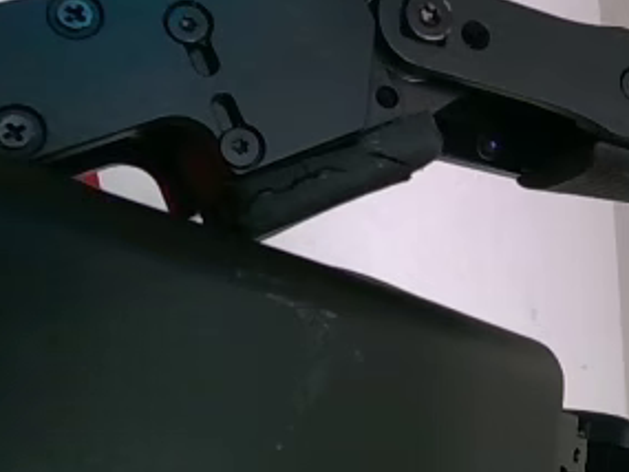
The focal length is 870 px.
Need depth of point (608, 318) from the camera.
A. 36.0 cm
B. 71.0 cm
B
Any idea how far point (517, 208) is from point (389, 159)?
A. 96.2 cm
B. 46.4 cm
B
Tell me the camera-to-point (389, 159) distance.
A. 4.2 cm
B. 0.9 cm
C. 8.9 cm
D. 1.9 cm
C
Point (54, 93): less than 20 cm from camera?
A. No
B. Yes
B
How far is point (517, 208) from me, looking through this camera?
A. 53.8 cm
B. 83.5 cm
A
